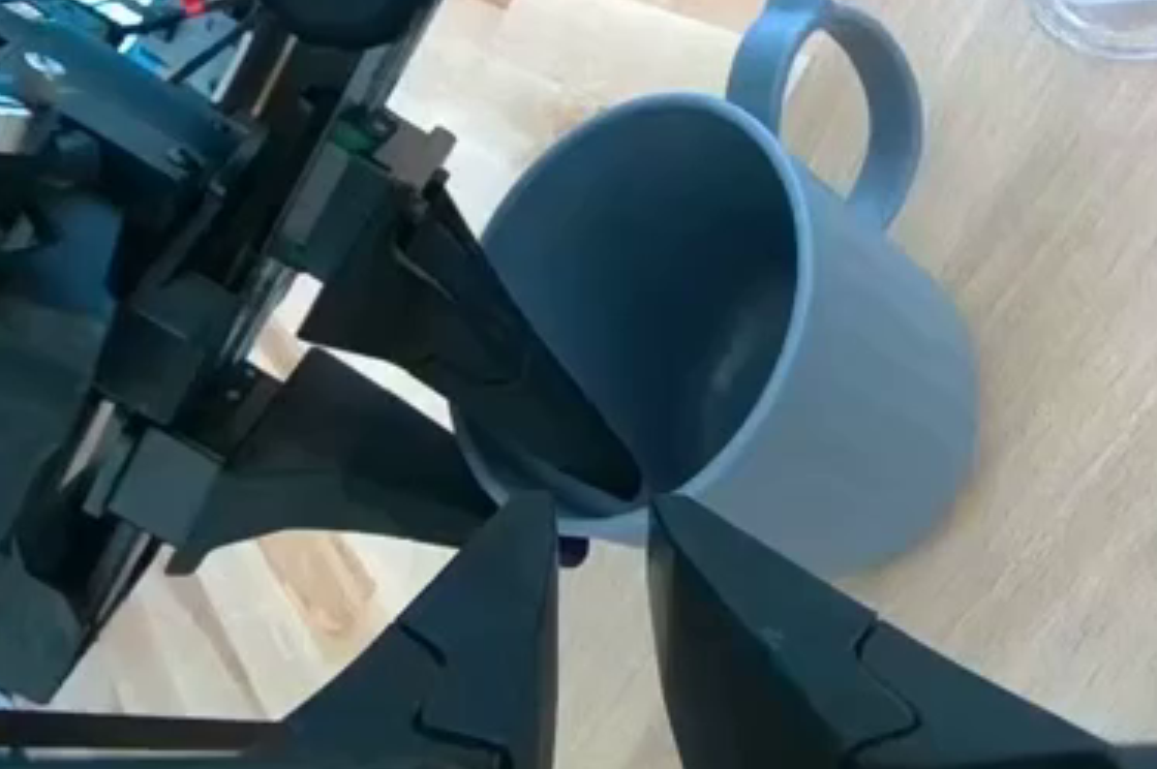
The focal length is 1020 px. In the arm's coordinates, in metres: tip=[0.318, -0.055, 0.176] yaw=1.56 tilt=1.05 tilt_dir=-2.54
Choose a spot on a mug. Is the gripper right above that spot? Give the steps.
Mug: at (758, 336)
Where the gripper would land: (1080, 670)
Gap right in the picture ≈ -0.047 m
Gap up in the picture ≈ 0.079 m
Picture right, in the arm's axes = (cos(yaw), sin(yaw)) = (cos(1.56), sin(1.56)) = (0.011, 1.000)
Picture up, in the arm's axes = (-sin(yaw), cos(yaw)) = (-1.000, 0.011)
Move = gap right · picture right + gap up · picture up = -0.047 · (0.011, 1.000) + 0.079 · (-1.000, 0.011) = (-0.080, -0.046) m
Target = tip + move = (0.318, -0.055) + (-0.080, -0.046) = (0.238, -0.101) m
Distance to move = √((-0.080)² + (-0.046)²) = 0.092 m
Lined up (within 0.02 m)? 0.092 ≥ 0.02, so no
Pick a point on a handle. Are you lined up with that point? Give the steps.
Handle: at (798, 10)
Where the gripper would land: (1080, 670)
Gap right in the picture ≈ 0.001 m
Gap up in the picture ≈ 0.115 m
Picture right, in the arm's axes = (cos(yaw), sin(yaw)) = (cos(1.56), sin(1.56)) = (0.011, 1.000)
Picture up, in the arm's axes = (-sin(yaw), cos(yaw)) = (-1.000, 0.011)
Move = gap right · picture right + gap up · picture up = 0.001 · (0.011, 1.000) + 0.115 · (-1.000, 0.011) = (-0.115, 0.002) m
Target = tip + move = (0.318, -0.055) + (-0.115, 0.002) = (0.203, -0.053) m
Distance to move = √((-0.115)² + 0.002²) = 0.115 m
Lined up (within 0.02 m)? 0.115 ≥ 0.02, so no
